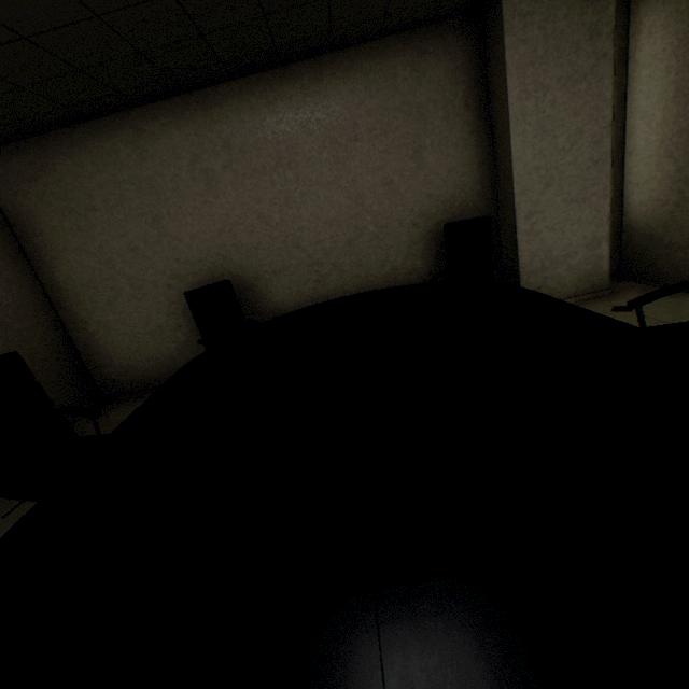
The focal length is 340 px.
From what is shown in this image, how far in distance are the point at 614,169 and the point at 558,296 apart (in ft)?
5.00

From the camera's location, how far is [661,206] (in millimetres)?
3480

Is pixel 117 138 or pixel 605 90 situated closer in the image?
pixel 605 90

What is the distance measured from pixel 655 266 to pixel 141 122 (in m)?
5.65

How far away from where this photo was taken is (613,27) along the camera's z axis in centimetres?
308

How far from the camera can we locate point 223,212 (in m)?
3.89

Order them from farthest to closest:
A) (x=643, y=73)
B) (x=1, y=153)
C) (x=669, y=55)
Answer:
(x=1, y=153) > (x=643, y=73) > (x=669, y=55)

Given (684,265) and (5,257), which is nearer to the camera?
(684,265)

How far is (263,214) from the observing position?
391 cm

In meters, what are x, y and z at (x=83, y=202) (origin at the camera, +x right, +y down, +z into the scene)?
(-2.90, -1.57, 3.82)

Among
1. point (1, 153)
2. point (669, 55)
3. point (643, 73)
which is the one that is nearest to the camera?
point (669, 55)

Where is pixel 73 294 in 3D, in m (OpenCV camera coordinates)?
(-3.27, -0.60, 4.16)

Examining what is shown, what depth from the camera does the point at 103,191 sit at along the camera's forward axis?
12.4 ft

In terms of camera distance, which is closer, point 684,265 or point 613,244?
point 684,265

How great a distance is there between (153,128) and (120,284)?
177 cm

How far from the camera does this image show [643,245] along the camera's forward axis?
12.5 feet

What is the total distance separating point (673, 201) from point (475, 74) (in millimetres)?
2314

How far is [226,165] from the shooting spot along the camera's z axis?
147 inches

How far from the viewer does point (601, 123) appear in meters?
3.33

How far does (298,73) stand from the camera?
11.4ft

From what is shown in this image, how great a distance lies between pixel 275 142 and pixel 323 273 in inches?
57.9

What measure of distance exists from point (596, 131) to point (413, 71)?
1891 millimetres

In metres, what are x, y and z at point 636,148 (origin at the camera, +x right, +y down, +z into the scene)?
(3.06, -2.06, 3.60)
